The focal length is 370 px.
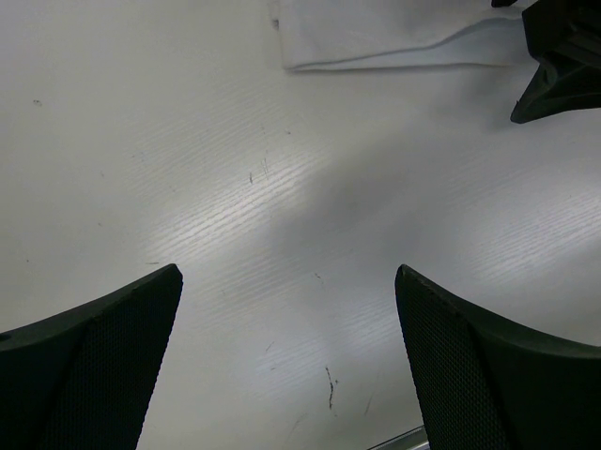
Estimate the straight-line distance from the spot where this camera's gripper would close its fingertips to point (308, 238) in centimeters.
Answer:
16.8

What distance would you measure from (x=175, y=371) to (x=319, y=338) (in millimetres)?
136

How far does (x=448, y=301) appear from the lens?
0.10 metres

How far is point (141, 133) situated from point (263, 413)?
0.894 ft

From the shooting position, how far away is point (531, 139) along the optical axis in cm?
30.1

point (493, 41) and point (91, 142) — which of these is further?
point (91, 142)

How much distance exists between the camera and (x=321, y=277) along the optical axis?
1.051 feet

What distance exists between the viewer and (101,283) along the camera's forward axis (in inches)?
12.90

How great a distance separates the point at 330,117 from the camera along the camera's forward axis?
30.5 centimetres

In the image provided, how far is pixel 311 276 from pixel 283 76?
0.555 feet

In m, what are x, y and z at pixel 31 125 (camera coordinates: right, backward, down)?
(-0.232, -0.314, -0.089)

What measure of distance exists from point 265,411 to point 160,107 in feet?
0.93

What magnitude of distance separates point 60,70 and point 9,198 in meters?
0.12

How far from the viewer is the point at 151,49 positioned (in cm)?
30.3

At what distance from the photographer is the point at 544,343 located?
0.07 m

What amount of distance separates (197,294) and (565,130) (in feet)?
1.11

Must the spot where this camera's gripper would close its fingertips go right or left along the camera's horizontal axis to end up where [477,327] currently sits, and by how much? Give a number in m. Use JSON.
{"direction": "right", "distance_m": 0.046}

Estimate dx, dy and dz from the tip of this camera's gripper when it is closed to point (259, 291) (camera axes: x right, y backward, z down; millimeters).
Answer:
(-30, -174, 38)

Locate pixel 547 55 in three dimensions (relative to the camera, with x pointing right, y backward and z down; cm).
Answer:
(10.6, -15.8, -7.5)

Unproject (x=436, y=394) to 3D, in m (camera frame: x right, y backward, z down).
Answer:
(0.037, -0.101, 0.046)

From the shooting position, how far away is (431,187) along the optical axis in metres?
0.31

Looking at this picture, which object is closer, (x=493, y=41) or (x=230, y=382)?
(x=493, y=41)

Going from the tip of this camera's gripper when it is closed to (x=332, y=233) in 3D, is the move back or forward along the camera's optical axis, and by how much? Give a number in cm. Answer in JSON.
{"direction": "forward", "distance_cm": 16.6}

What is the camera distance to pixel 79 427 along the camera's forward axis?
0.08 metres
